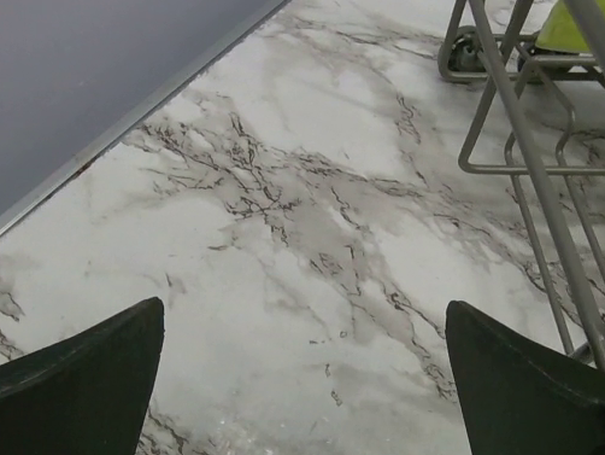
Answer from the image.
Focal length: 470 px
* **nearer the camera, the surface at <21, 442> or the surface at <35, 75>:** surface at <21, 442>
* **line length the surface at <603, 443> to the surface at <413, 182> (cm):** 21
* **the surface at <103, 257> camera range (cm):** 23
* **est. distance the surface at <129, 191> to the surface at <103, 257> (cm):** 4
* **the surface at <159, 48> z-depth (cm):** 33
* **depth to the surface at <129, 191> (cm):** 25
